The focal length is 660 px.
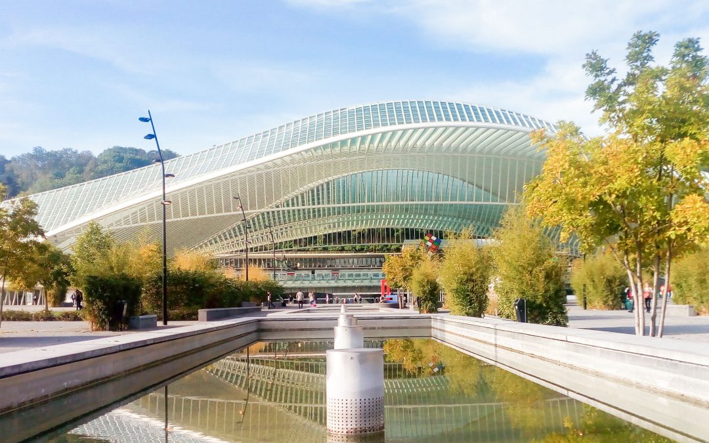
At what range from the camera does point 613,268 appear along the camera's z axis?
3856 centimetres

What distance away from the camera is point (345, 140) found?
205 feet

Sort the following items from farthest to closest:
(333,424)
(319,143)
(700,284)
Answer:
(319,143) > (700,284) > (333,424)

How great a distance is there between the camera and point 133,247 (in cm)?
3597

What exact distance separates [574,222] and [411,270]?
30618mm

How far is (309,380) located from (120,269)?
15940 mm

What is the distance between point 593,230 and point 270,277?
59736mm

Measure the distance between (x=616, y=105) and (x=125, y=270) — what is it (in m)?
19.4

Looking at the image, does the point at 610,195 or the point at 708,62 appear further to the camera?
the point at 708,62

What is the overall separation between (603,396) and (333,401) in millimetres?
5260

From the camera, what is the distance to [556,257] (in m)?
23.8

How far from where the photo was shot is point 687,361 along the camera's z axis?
1002 cm

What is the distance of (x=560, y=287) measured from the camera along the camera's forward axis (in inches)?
912

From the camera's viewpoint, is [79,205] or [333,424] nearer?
[333,424]

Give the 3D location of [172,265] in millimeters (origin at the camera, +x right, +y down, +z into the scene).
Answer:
(-9790, 2364, 35469)

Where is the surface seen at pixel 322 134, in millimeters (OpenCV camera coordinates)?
(-3139, -8370, 63750)

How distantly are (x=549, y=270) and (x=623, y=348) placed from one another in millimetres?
11076

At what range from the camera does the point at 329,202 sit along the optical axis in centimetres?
7594

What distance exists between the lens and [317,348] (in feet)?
71.9

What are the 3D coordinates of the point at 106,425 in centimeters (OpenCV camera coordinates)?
(-350, 287, 929)

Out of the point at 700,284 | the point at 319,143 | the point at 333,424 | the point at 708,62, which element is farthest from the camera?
the point at 319,143

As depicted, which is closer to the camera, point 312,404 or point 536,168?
point 312,404

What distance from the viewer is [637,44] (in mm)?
19859
